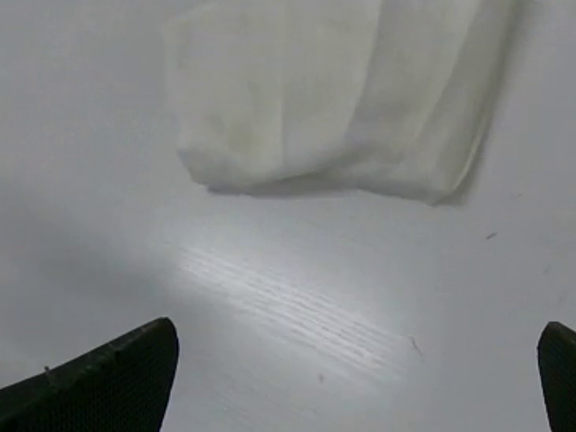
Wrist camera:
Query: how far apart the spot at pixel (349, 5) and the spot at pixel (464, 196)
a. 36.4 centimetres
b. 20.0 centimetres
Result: b. 20.0 centimetres
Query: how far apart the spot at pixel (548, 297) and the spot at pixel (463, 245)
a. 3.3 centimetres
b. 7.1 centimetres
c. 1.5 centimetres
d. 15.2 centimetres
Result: b. 7.1 centimetres
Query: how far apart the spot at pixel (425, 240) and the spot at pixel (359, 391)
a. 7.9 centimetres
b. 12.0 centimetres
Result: b. 12.0 centimetres
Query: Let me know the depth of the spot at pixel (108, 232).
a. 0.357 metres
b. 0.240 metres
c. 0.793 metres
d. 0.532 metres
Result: d. 0.532 metres
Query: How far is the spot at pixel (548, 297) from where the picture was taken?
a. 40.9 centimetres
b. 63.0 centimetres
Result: a. 40.9 centimetres
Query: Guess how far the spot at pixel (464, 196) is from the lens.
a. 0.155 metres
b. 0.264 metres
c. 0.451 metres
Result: c. 0.451 metres
